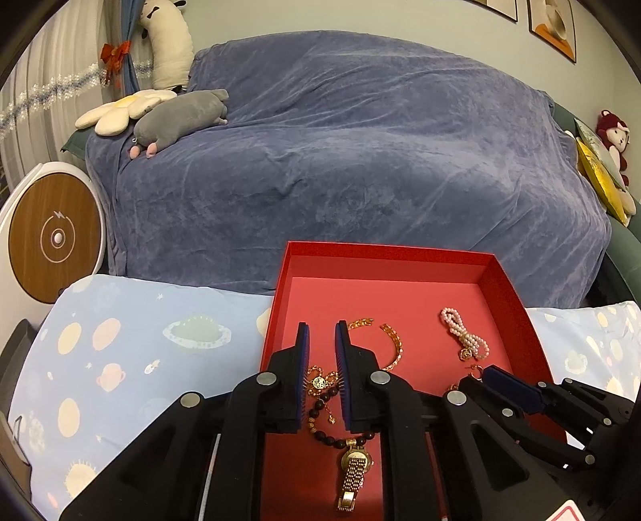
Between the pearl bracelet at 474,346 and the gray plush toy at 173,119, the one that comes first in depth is the pearl bracelet.
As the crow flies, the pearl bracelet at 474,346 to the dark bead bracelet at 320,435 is 6.3 inches.
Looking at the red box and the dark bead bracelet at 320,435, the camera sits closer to the dark bead bracelet.
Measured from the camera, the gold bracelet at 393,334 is 8.7 inches away.
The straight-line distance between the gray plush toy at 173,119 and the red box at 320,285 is 34.6 inches.
